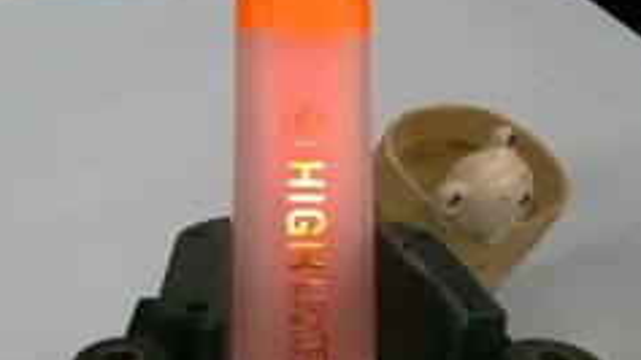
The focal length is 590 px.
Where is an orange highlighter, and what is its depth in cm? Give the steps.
Location: (304, 171)
Opposite edges: (236, 223), (371, 223)
Apparent size = 371 - 236 = 135 px
Actual size ≈ 2.2 cm
Depth = focal length × actual size / apparent size = 590 × 2.2 / 135 = 9.6 cm
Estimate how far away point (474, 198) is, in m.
0.179
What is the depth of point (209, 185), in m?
0.292
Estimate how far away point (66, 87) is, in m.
0.316
